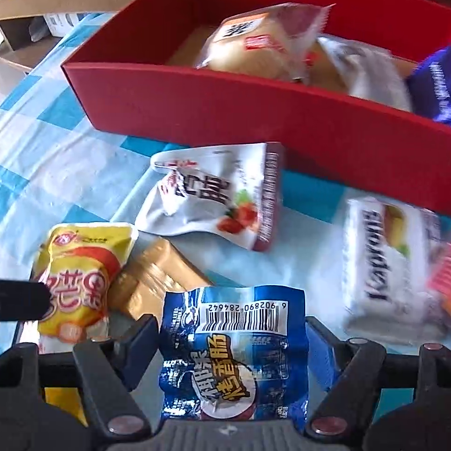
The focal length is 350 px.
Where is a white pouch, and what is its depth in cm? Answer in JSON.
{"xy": [219, 196], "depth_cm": 20.4}
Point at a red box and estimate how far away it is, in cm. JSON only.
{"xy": [298, 117], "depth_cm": 17.5}
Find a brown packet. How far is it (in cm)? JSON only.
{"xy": [154, 277], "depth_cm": 19.2}
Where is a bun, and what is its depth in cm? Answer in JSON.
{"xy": [261, 43], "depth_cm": 18.4}
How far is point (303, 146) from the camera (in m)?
0.195
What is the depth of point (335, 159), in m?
0.193
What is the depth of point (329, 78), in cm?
25.8
